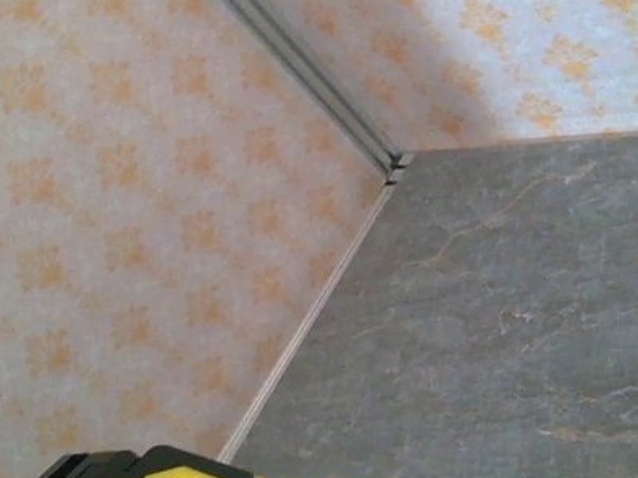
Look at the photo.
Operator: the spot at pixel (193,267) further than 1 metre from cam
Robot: No.
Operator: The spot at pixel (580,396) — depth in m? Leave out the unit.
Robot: 0.484
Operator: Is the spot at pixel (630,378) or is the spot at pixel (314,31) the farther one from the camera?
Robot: spot at pixel (314,31)
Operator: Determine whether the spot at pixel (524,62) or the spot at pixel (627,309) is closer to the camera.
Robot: spot at pixel (627,309)
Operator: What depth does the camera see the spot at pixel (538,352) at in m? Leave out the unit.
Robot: 0.535
